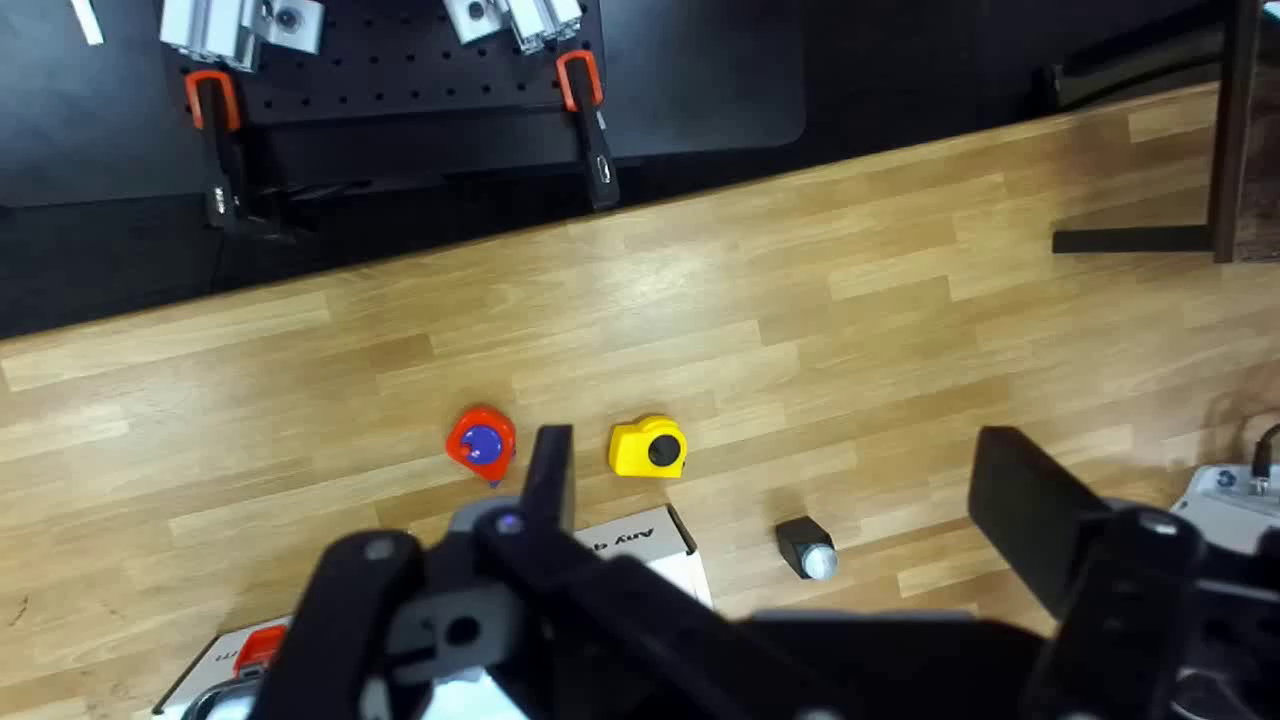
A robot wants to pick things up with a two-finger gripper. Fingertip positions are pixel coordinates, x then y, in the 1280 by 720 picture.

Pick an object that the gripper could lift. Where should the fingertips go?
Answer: [[768, 549], [838, 539]]

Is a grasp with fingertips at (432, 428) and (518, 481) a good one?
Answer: Yes

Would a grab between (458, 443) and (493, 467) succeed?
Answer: No

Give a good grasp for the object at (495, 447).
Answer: [[441, 426], [524, 448]]

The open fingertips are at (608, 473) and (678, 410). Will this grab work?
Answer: Yes

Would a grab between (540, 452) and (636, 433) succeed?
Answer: No

